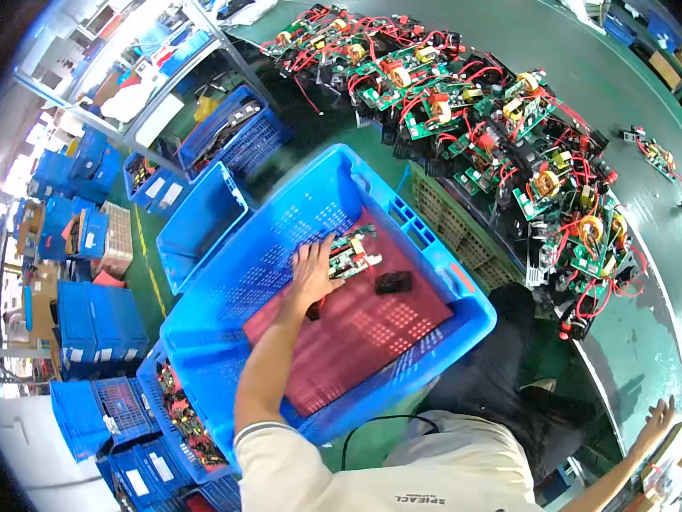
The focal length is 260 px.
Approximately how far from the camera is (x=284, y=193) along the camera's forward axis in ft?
1.483

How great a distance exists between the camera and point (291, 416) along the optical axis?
0.636 m

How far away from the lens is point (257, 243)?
52.0 centimetres

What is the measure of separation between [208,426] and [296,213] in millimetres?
497

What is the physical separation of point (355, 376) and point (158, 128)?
54.32 inches

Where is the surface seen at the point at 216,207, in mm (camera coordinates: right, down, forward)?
(-662, -264, 1267)

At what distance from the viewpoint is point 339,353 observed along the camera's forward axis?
65.7 centimetres

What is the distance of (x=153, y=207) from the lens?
52.58 inches

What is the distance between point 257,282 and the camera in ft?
2.056

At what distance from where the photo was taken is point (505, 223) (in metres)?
0.331

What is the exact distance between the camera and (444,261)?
345 millimetres

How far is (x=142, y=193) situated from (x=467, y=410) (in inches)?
71.67

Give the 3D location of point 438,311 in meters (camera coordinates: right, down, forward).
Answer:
(0.234, 0.133, 0.595)

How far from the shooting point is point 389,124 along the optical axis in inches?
16.80

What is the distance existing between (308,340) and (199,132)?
55.62 inches

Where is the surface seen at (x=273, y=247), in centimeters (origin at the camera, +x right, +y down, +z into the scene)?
(-14.7, -2.0, 56.1)
